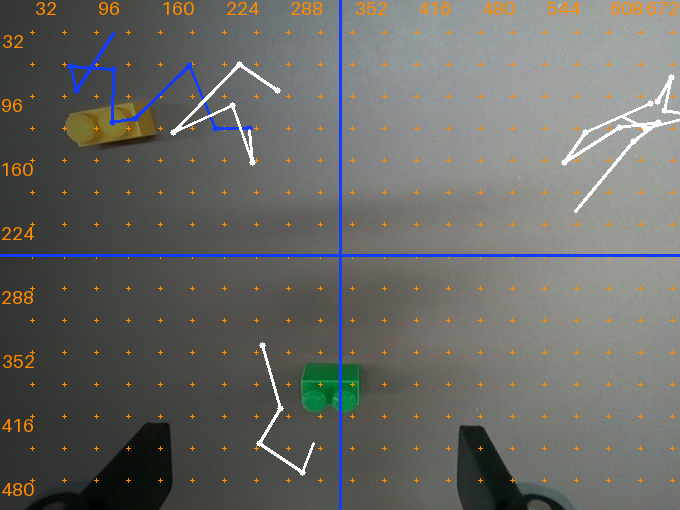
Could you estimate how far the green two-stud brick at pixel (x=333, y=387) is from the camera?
About 51.6 cm.
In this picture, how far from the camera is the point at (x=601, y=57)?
About 44.6 cm.
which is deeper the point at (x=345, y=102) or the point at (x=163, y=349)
The point at (x=163, y=349).
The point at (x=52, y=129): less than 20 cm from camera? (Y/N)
N.
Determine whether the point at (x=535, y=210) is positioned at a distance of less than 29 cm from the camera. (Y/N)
N.
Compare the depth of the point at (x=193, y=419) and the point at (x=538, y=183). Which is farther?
The point at (x=193, y=419).
